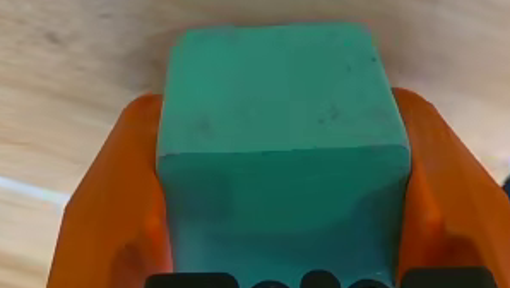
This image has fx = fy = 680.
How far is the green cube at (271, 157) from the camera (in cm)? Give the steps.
Real span ≈ 4.0 cm
Endpoints: (157, 162), (409, 153)
Span in the image = sqrt((409 - 157)^2 + (162 - 153)^2) = 252 px
Depth = focal length * real span / span in the image = 680 * 4.0 / 252 = 10.8 cm
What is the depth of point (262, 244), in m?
0.118
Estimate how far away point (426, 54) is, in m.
0.146
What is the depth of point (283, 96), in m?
0.118
